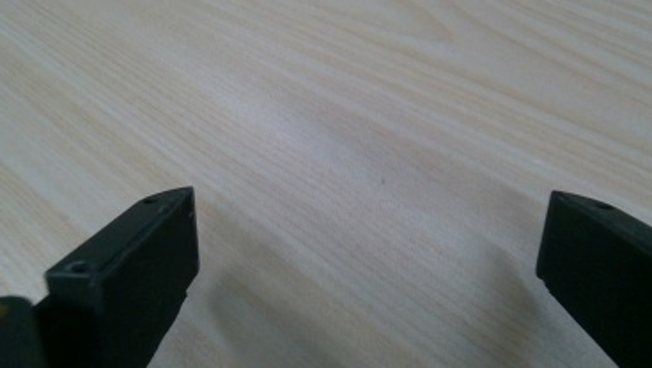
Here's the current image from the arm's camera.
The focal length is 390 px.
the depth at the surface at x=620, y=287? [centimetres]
6.6 cm
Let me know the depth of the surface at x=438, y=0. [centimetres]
15.5 cm
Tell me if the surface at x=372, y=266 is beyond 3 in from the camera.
yes
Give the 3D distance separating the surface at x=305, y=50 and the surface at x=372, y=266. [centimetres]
8.4 cm
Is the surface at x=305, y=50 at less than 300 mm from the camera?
yes
